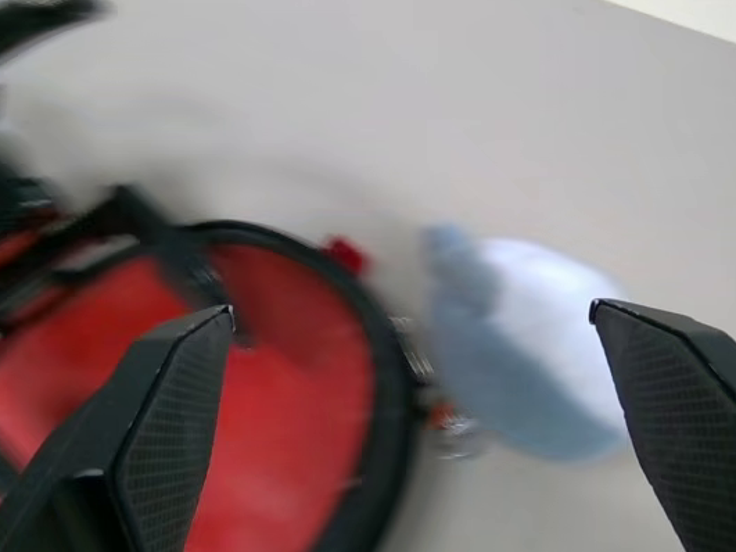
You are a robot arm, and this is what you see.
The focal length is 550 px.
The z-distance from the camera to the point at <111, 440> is 2.4 inches.
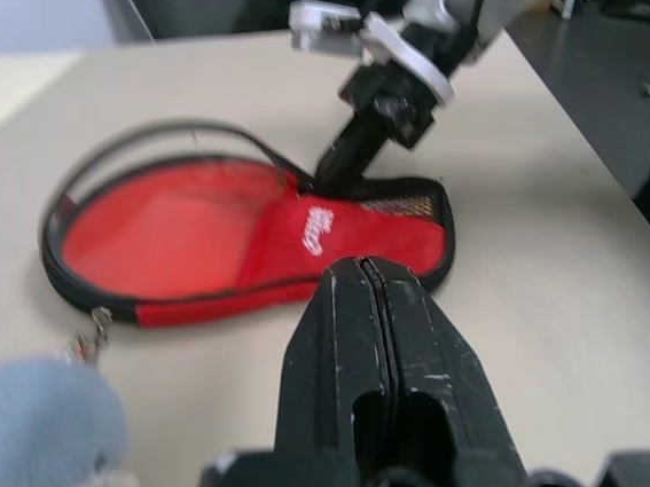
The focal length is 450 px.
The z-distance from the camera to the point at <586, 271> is 10.6 inches.
